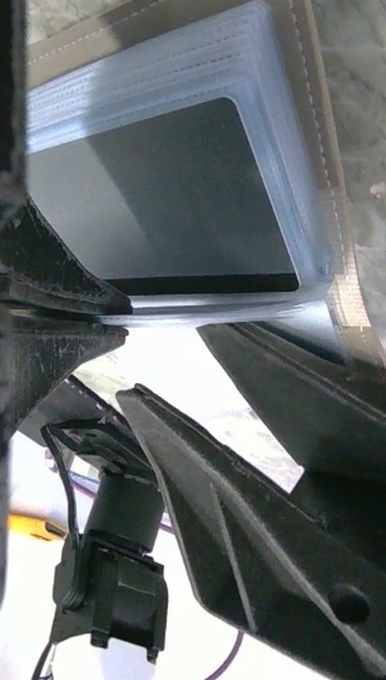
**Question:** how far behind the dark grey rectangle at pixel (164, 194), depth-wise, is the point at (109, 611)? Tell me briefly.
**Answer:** The point at (109, 611) is 243 mm farther back.

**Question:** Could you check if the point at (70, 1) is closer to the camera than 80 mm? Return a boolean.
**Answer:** false

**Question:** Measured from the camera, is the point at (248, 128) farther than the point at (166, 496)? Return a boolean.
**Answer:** false

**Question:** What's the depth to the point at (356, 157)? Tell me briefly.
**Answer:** 172 mm from the camera.

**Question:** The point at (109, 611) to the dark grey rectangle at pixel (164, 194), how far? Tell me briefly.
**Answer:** Looks like 344 mm.

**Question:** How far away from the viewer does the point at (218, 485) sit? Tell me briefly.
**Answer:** 148 mm.

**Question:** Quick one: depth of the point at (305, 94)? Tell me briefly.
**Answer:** It's about 140 mm away.

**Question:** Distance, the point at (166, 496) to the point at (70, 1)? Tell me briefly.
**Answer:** approx 148 mm

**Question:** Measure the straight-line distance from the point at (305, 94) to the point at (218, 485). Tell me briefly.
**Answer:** approx 105 mm

